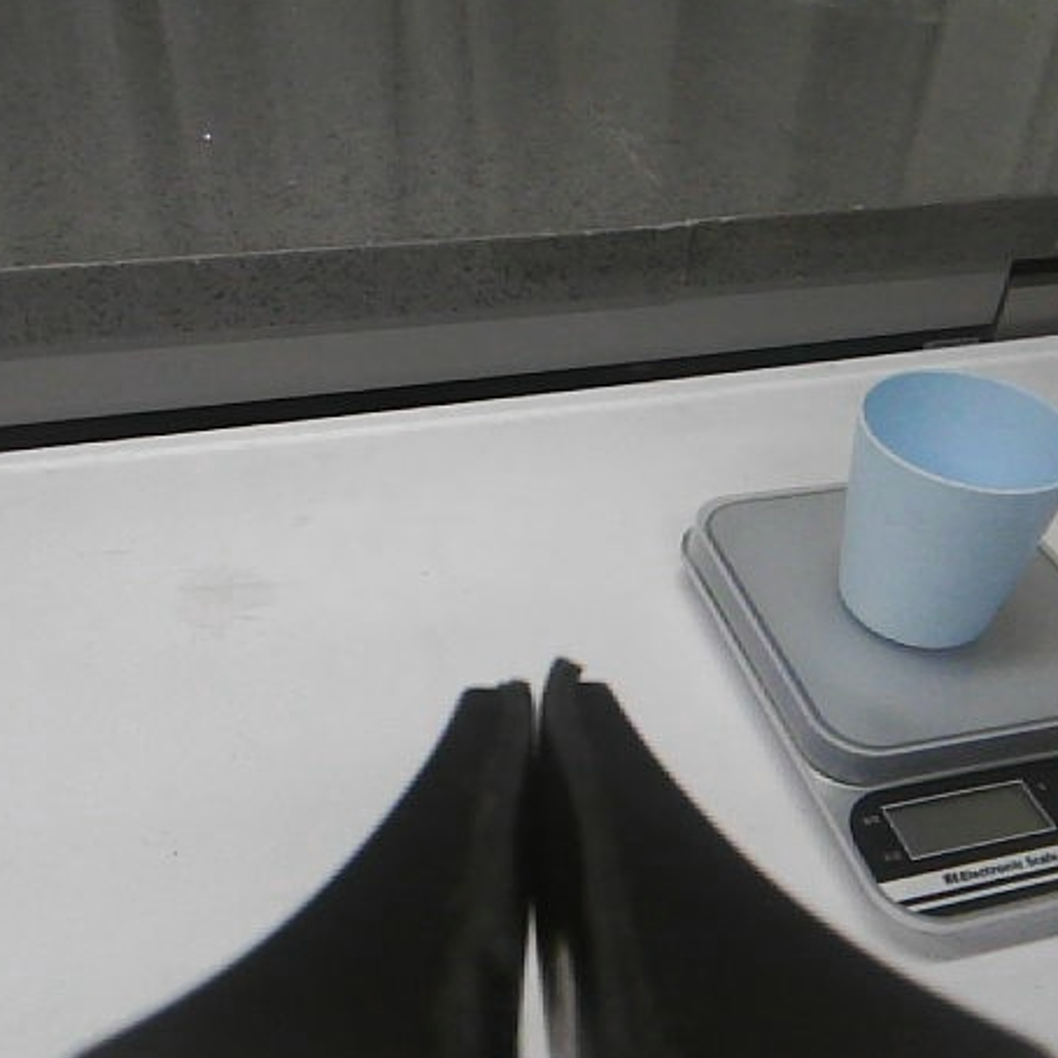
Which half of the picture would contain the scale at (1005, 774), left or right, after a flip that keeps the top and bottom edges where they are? left
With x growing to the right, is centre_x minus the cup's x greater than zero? no
